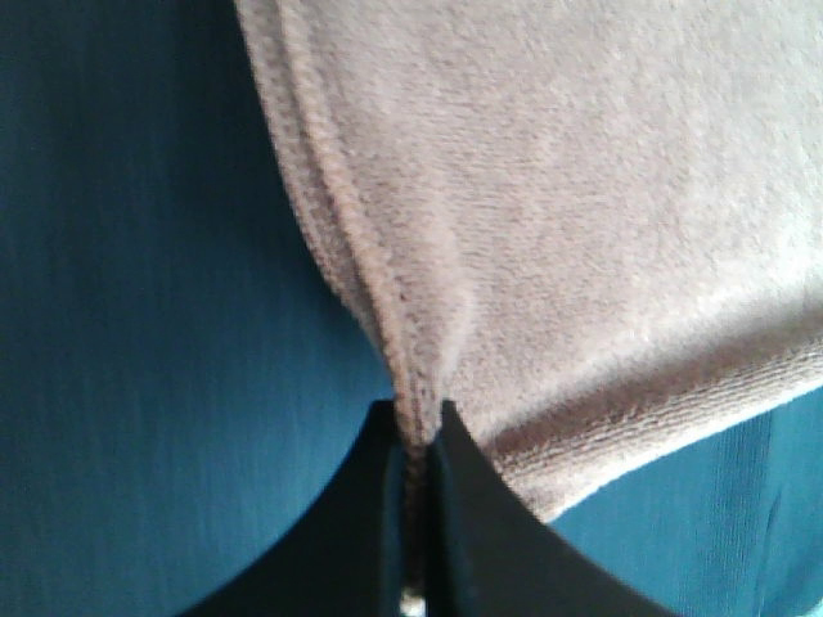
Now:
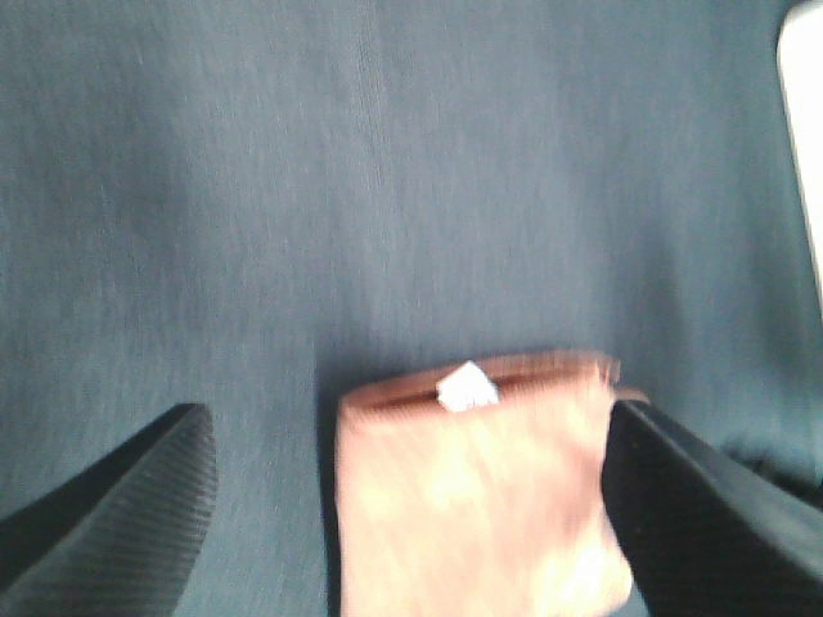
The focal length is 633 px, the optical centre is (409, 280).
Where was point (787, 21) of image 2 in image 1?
out of view
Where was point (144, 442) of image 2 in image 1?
on the gripper
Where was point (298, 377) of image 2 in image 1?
out of view
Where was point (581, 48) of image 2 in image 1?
out of view
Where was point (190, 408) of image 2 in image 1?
on the gripper
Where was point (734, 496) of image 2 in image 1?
on the gripper
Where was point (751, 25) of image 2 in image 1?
out of view
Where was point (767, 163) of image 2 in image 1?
out of view
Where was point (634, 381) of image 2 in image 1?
out of view
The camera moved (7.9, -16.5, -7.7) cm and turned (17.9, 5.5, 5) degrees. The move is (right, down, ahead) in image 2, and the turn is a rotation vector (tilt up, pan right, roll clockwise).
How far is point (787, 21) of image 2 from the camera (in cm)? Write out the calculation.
Match in image 1: out of view, so can't triangulate
Depth ~ 45.6 cm
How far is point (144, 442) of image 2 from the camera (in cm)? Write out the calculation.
Match in image 1: it moves with the camera, so can't triangulate
Depth ~ 9.8 cm
